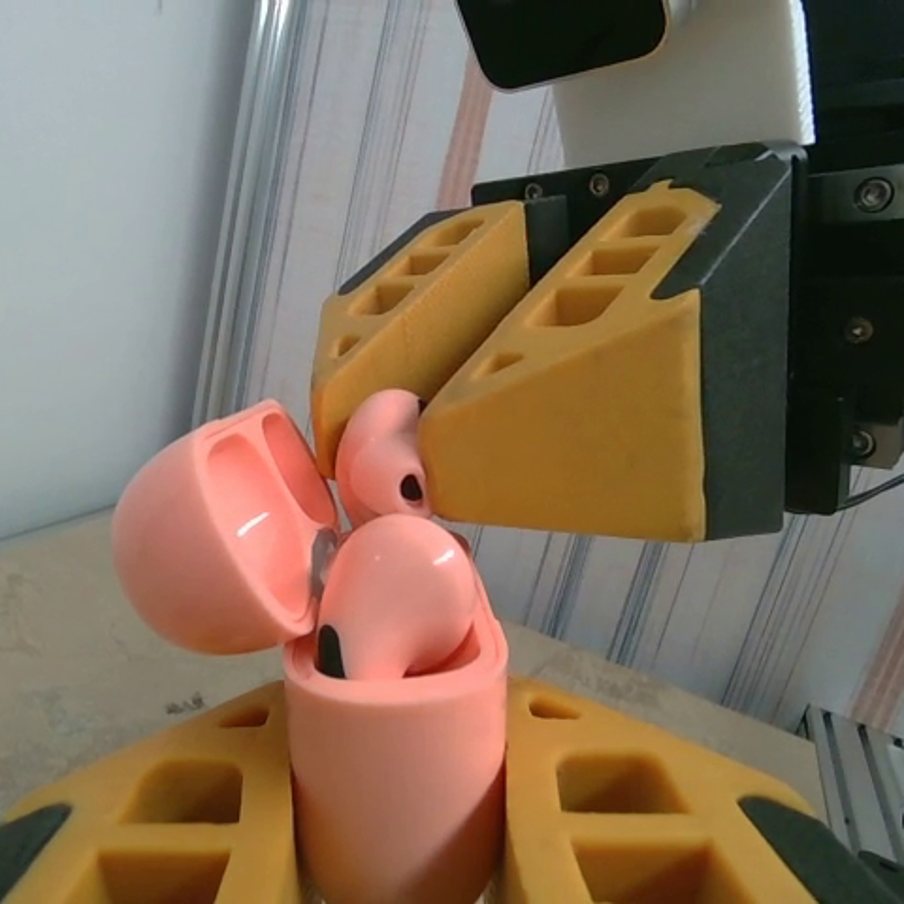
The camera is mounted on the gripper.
[request] Which way, left or right, should the tiny salmon-pink stemmed earbud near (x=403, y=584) be dragged across the image to reach the salmon-pink charging case near (x=219, y=522)?
[reply] left
[request] Is the measured width of the salmon-pink charging case near (x=219, y=522) below 40 mm?
[reply] Yes.
